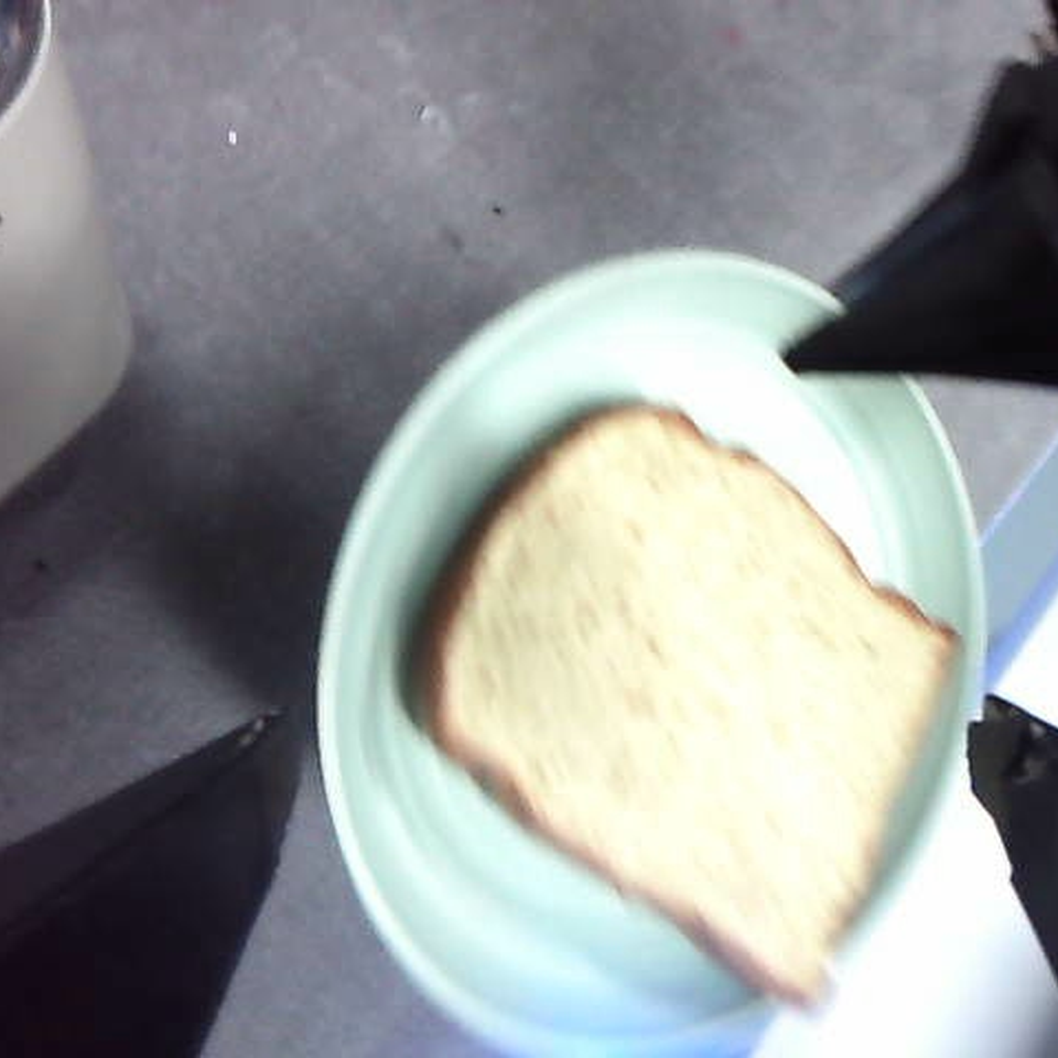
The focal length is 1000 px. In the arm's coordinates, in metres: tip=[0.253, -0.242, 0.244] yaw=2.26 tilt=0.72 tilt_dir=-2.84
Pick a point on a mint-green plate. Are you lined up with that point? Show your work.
Mint-green plate: pixel (527, 948)
Spot straight below the gripper: (519, 771)
Offset right in the image: about 0.009 m
Offset up in the image: about -0.036 m
Image right, in the arm's axes = (cos(yaw), sin(yaw)) = (cos(2.26), sin(2.26)) = (-0.636, 0.772)
Image up, in the arm's axes = (-sin(yaw), cos(yaw)) = (-0.772, -0.636)
Move = offset right * image right + offset up * image up = 0.009 * (-0.636, 0.772) + (-0.036) * (-0.772, -0.636) = (0.022, 0.030) m
Target = tip + move = (0.253, -0.242) + (0.022, 0.030) = (0.275, -0.212) m
Length of the move = sqrt(0.022^2 + 0.030^2) = 0.037 m
Lined up (within 0.02 m)? 0.037 >= 0.02, so no
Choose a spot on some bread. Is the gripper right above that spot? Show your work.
Bread: pixel (671, 671)
Spot straight below the gripper: (519, 771)
Offset right in the image: about 0.034 m
Offset up in the image: about 0.022 m
Image right, in the arm's axes = (cos(yaw), sin(yaw)) = (cos(2.26), sin(2.26)) = (-0.636, 0.772)
Image up, in the arm's axes = (-sin(yaw), cos(yaw)) = (-0.772, -0.636)
Move = offset right * image right + offset up * image up = 0.034 * (-0.636, 0.772) + 0.022 * (-0.772, -0.636) = (-0.039, 0.012) m
Target = tip + move = (0.253, -0.242) + (-0.039, 0.012) = (0.214, -0.230) m
Length of the move = sqrt((-0.039)^2 + 0.012^2) = 0.041 m
Lined up (within 0.02 m)? 0.041 >= 0.02, so no
